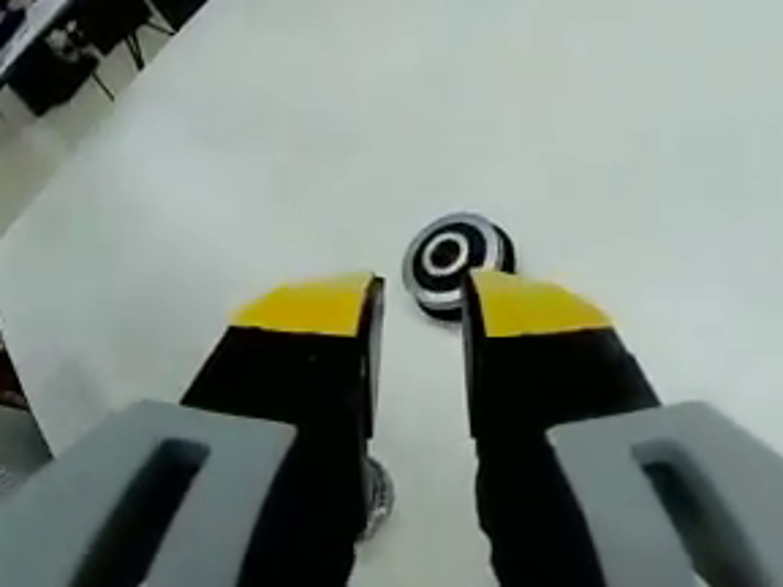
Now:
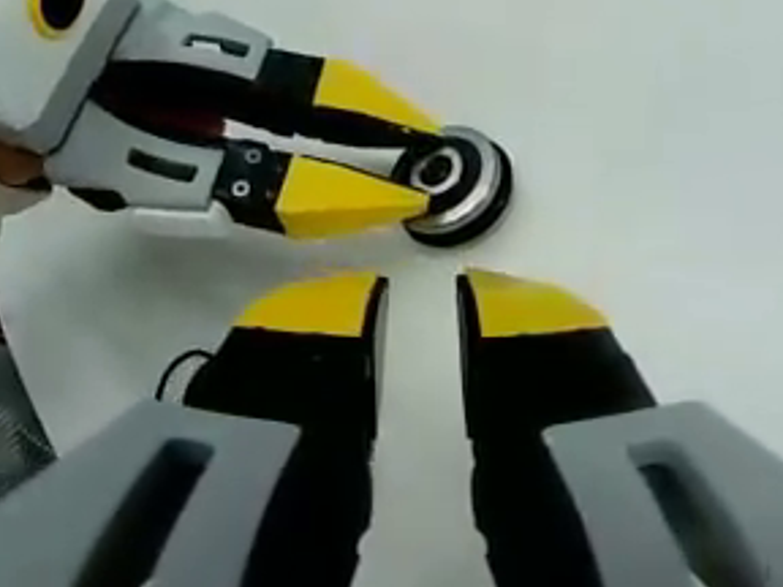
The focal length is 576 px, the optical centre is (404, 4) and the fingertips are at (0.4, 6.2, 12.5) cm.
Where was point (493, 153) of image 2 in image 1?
[496, 236]
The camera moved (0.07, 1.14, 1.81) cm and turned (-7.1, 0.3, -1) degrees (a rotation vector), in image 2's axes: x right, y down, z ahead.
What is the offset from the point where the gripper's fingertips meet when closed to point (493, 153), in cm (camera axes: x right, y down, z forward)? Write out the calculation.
Match in image 1: (496, 236)
Lens distortion: too large to triangulate
Depth by eye ≈ 18.8 cm
Right of the camera ≈ 3.0 cm
Down from the camera ≈ 5.0 cm
From the fingertips = (right, down, depth) − fingertips = (3.0, 5.0, 18.8) − (0.4, 6.2, 12.5) = (2.6, -1.2, 6.3) cm
Between the fingers? no
